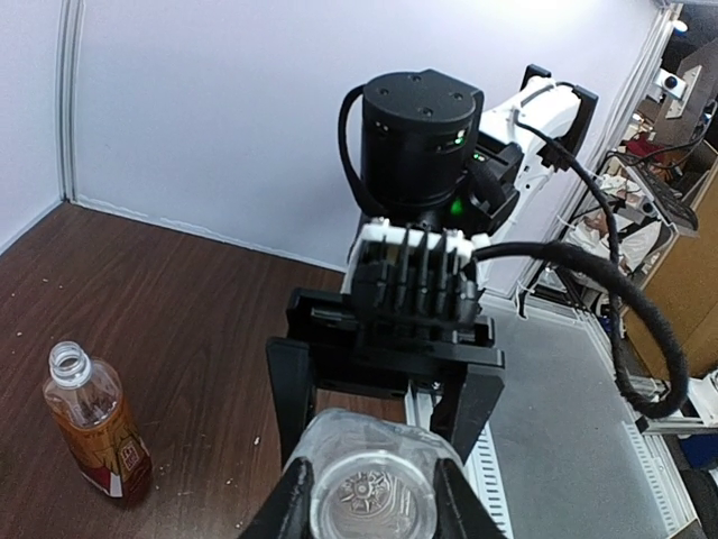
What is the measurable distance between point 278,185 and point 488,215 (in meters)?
0.496

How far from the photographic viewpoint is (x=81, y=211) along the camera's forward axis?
23.01 inches

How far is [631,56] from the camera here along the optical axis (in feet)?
1.612

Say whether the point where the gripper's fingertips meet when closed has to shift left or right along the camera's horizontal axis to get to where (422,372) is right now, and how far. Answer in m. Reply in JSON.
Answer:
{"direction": "right", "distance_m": 0.023}

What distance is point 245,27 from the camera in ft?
1.606

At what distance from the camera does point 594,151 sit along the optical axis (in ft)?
1.976

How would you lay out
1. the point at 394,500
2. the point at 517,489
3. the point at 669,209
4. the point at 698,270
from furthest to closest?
the point at 698,270
the point at 669,209
the point at 517,489
the point at 394,500

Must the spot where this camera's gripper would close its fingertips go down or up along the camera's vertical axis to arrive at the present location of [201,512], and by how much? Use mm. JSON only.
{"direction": "down", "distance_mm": 173}

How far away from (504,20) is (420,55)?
15.5cm

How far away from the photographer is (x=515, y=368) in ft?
2.031

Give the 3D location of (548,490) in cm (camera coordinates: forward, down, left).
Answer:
(42.8, 28.9, -24.8)

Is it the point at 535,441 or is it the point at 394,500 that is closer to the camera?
the point at 394,500

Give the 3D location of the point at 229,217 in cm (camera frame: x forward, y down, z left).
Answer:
(68.3, -12.2, 26.6)

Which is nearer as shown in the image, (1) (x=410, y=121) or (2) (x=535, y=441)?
(1) (x=410, y=121)

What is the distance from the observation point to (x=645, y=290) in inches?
93.93

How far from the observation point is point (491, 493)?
40.9cm

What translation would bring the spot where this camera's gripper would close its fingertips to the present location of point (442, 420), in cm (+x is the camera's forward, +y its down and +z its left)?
(8.5, 1.7, -3.6)

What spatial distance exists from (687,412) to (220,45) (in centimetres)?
123.2

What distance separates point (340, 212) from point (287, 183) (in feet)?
0.362

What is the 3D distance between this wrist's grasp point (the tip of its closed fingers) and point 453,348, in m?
0.082

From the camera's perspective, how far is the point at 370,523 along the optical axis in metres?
0.081

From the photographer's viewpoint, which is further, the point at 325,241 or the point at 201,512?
the point at 325,241

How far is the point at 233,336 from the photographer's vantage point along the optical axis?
0.493 metres

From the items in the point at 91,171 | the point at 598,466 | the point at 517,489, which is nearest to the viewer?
the point at 517,489

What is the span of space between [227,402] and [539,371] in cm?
52.9

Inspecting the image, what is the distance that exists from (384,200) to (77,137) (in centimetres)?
74.5

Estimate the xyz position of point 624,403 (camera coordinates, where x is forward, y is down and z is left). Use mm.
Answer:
(627, 251, -524)
